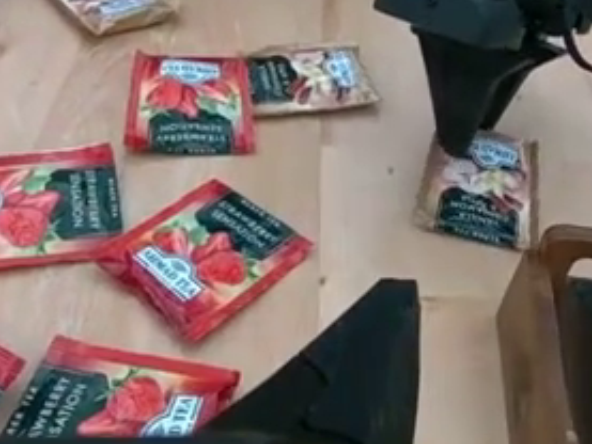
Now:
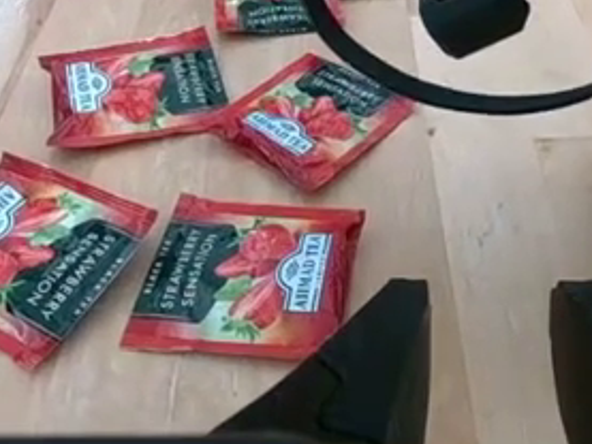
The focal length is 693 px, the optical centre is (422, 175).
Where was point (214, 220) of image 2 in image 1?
[86, 368]
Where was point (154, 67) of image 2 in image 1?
[51, 184]
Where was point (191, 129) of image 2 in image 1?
[79, 257]
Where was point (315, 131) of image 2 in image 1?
[205, 273]
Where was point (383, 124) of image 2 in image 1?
[276, 269]
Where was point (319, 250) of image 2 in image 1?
[187, 415]
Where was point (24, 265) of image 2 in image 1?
out of view
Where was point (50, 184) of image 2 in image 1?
out of view
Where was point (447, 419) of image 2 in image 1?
out of view
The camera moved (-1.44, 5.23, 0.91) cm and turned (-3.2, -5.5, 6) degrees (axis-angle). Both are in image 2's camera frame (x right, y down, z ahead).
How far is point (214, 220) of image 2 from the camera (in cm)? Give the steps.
Same point in image 1: (86, 368)
Lens distortion: small
With the camera's turn undone = (86, 368) rotated by (3.2, 5.5, -6) degrees = (187, 349)
Parallax in y = 349 - 220 = 129 px
Pixels from centre = 349 - 175 = 174 px
Depth = (focal length · move down - pixels from centre · move ahead) / parallax = (693 · 5.23 - 174 · 0.91) / 129 = (3624.39 - 158.34) / 129 = 3466.05 / 129 = 26.9 cm
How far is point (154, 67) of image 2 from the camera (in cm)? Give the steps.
Same point in image 1: (51, 184)
Lens distortion: small
With the camera's turn undone = (51, 184) rotated by (3.2, 5.5, -6) degrees = (134, 179)
Parallax in y = 179 - 67 = 112 px
Pixels from centre = 179 - 175 = 4 px
Depth = (focal length · move down - pixels from centre · move ahead) / parallax = (693 · 5.23 - 4 · 0.91) / 112 = (3624.39 - 3.64) / 112 = 3620.75 / 112 = 32.3 cm
